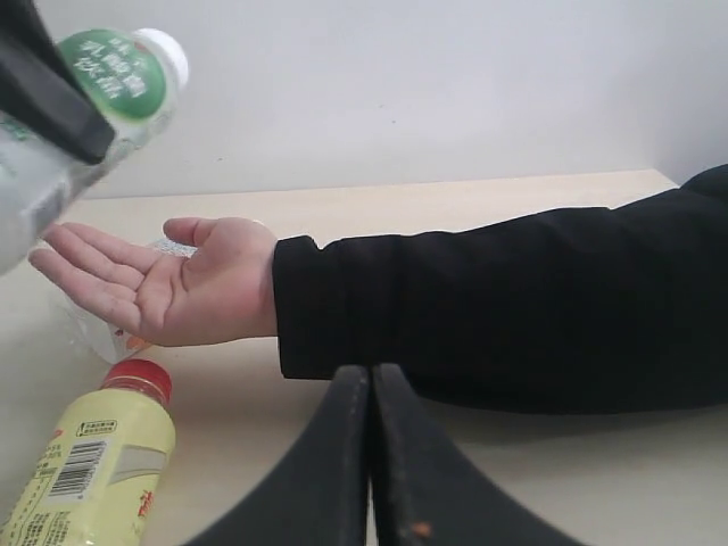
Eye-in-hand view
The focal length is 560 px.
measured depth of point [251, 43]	0.61 metres
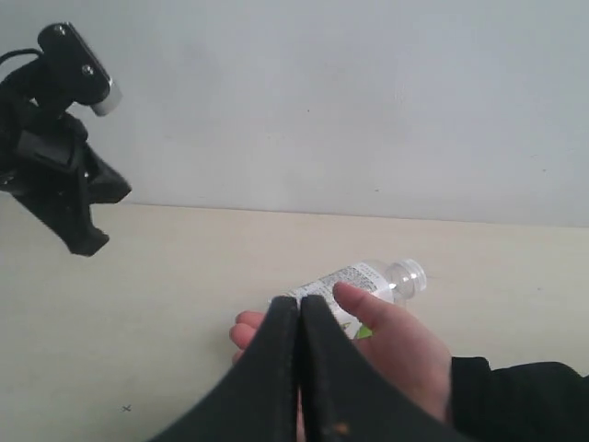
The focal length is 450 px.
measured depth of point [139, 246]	0.68 metres
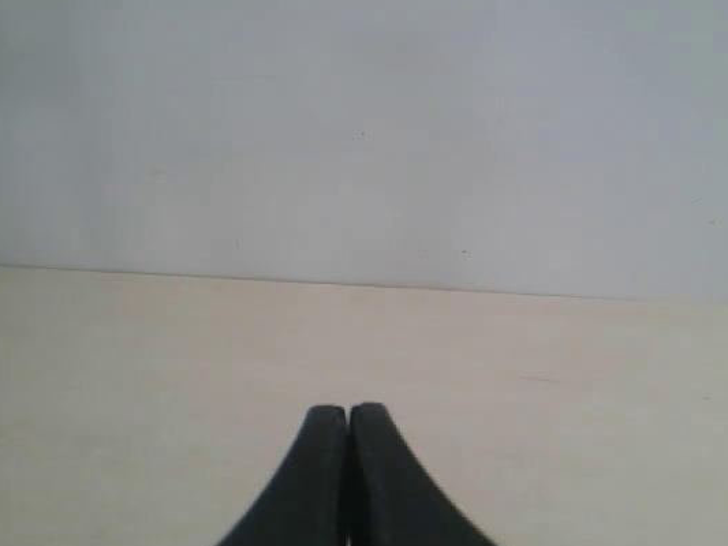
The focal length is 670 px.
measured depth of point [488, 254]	0.67 metres
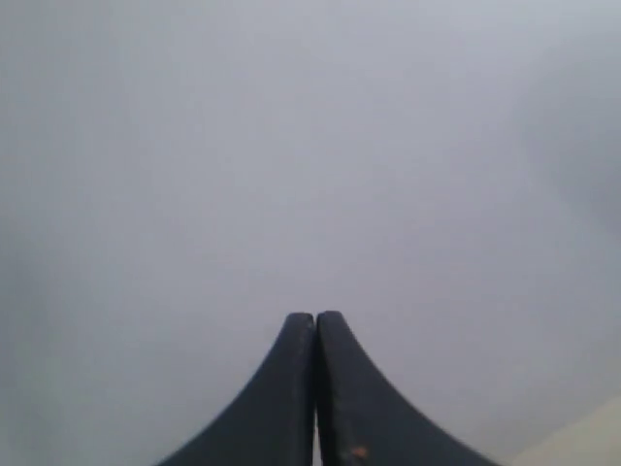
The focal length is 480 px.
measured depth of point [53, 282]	0.66 metres
